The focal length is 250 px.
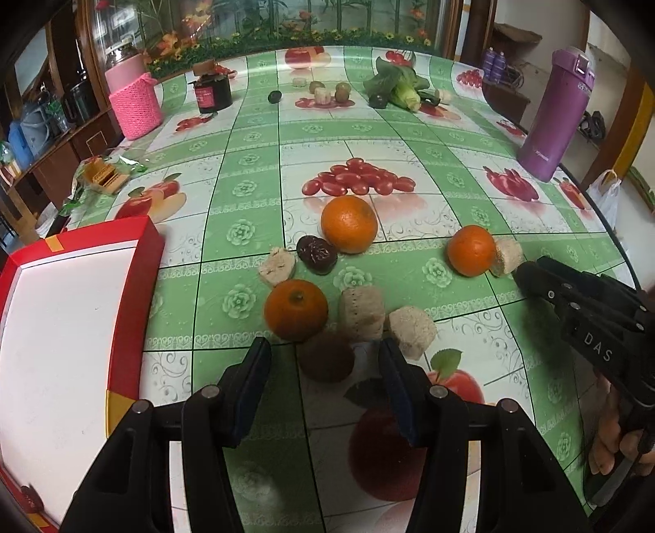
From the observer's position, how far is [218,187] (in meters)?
0.191

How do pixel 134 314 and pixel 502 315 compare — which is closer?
pixel 134 314

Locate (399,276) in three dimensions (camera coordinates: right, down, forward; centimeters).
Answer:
(4.5, 0.0, 14.9)

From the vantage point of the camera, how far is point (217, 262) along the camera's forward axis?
0.152m

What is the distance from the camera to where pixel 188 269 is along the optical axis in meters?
0.149

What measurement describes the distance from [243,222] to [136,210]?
0.122m

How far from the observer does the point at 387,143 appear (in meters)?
0.234

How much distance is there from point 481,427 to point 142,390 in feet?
0.531

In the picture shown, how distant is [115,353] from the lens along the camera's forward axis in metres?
0.090

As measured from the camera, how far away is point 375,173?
201 millimetres

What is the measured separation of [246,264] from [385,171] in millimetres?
143

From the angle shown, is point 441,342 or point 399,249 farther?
point 399,249

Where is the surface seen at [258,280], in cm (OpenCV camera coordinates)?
(-3.9, 0.2, 14.6)

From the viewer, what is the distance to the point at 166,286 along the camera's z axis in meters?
0.142

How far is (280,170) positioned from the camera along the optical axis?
0.662 ft

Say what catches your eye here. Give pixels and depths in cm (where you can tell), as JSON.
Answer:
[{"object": "red tray", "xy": [134, 287], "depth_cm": 11.6}, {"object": "brown kiwi", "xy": [326, 356], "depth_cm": 10.6}, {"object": "dark date", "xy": [316, 254], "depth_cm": 14.0}, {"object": "dark jar", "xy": [211, 91], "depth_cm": 27.1}, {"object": "pink jar", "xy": [132, 99]}]

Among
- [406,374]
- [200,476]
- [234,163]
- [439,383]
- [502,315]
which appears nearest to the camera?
[200,476]

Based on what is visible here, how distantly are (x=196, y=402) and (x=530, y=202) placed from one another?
328mm
